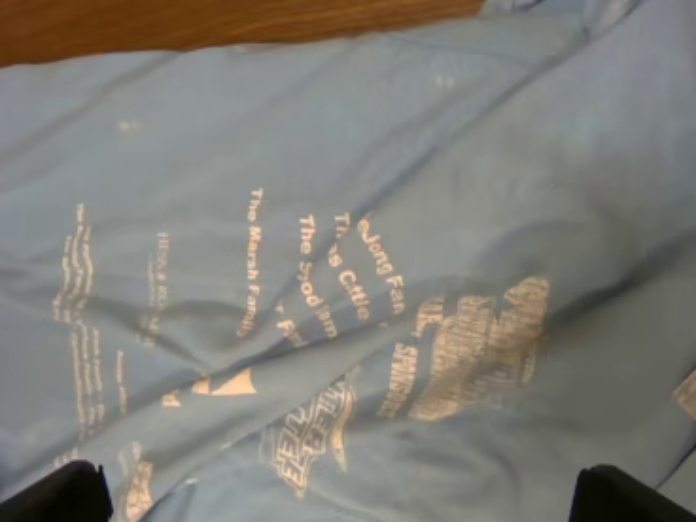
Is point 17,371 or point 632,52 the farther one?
point 17,371

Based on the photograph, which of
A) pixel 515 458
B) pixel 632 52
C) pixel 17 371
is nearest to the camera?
pixel 632 52

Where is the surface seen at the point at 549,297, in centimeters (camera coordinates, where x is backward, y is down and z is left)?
(-29.4, 1.8, -9.6)

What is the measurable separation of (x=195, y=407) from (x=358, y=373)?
0.352 feet

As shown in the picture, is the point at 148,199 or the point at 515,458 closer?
the point at 515,458

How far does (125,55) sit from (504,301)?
0.848 feet

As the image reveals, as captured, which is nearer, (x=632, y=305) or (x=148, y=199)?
(x=632, y=305)

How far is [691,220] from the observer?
0.890ft

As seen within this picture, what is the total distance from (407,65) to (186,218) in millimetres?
152

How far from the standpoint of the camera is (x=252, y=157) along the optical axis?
340mm

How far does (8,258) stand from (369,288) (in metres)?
0.253

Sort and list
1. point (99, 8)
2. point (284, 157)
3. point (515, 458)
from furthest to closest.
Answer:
point (99, 8) > point (284, 157) > point (515, 458)

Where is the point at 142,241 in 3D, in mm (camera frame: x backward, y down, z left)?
(-369, -12, 124)

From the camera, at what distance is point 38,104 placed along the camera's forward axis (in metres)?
0.386

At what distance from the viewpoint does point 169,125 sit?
1.167 feet

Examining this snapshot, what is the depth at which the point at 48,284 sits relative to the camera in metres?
0.396

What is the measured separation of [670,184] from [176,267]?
0.862 feet

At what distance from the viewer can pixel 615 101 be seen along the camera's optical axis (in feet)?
0.910

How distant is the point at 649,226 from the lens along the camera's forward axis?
0.277 m

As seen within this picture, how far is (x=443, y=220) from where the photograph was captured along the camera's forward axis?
308mm

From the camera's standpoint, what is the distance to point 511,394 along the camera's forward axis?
304 millimetres

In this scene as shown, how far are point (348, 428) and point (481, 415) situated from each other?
0.072 m

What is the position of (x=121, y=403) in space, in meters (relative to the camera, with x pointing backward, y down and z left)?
(-0.384, 0.091, 0.143)
